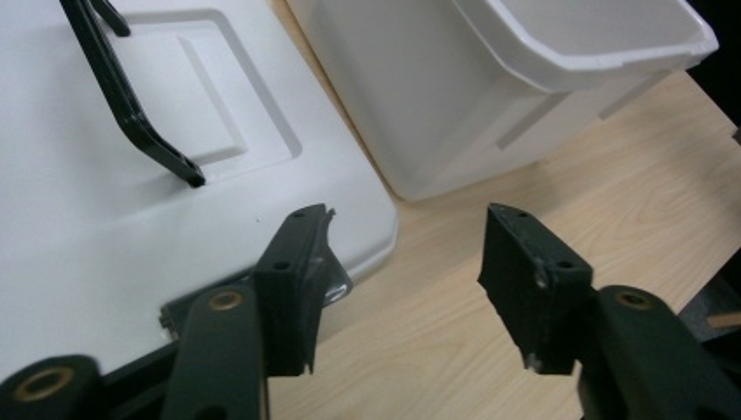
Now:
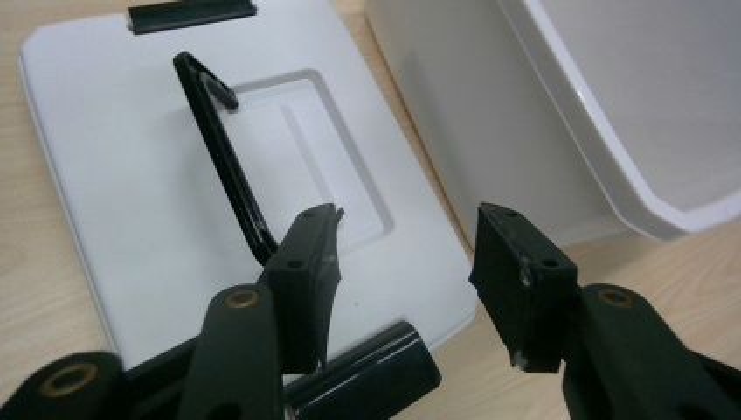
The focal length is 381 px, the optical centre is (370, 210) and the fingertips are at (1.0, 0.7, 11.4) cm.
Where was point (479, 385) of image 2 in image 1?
[406, 324]
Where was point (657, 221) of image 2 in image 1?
[534, 55]
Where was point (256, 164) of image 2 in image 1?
[148, 86]
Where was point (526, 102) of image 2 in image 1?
out of view
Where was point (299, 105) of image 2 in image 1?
[201, 42]
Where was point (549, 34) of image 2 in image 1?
out of view
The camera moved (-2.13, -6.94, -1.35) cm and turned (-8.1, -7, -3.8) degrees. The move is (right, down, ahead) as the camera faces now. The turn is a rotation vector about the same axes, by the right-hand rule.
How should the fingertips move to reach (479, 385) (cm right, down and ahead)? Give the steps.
In image 1: (406, 324)
Lens distortion: small
With the camera's turn undone = (406, 324) rotated by (8.1, 7, 3.8) degrees = (446, 272)
Parallax in y = 272 − 385 = -113 px
Pixels from centre = 272 − 210 = 62 px
Depth = (focal length × move down − pixels from centre × move ahead) ÷ parallax = (381 × (-6.94) − 62 × (-1.35)) ÷ (-113) = (-2644.14 − (-83.7)) ÷ (-113) = -2560.44 ÷ (-113) = 22.7 cm
Right of the camera = (x − centre x) × depth ÷ focal length = (479 − 370) × 22.7 ÷ 381 = 6.5 cm
Down from the camera = (y − centre y) × depth ÷ focal length = (385 − 210) × 22.7 ÷ 381 = 10.4 cm
From the fingertips = (right, down, depth) − fingertips = (6.5, 10.4, 22.7) − (1.0, 0.7, 11.4) = (5.5, 9.7, 11.3) cm
Between the fingers? no
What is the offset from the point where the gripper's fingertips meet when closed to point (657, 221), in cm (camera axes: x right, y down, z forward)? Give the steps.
In image 1: (534, 55)
Lens distortion: small
With the camera's turn undone = (534, 55) rotated by (8.1, 7, 3.8) degrees = (621, -11)
Parallax in y = -11 − 221 = -232 px
Pixels from centre = -11 − 210 = -221 px
Depth = (focal length × move down − pixels from centre × move ahead) ÷ parallax = (381 × (-6.94) − (-221) × (-1.35)) ÷ (-232) = (-2644.14 − 298.35) ÷ (-232) = -2942.49 ÷ (-232) = 12.7 cm
Right of the camera = (x − centre x) × depth ÷ focal length = (657 − 370) × 12.7 ÷ 381 = 9.6 cm
Down from the camera = (y − centre y) × depth ÷ focal length = (221 − 210) × 12.7 ÷ 381 = 0.4 cm
From the fingertips = (right, down, depth) − fingertips = (9.6, 0.4, 12.7) − (1.0, 0.7, 11.4) = (8.6, -0.3, 1.3) cm
Between the fingers? no
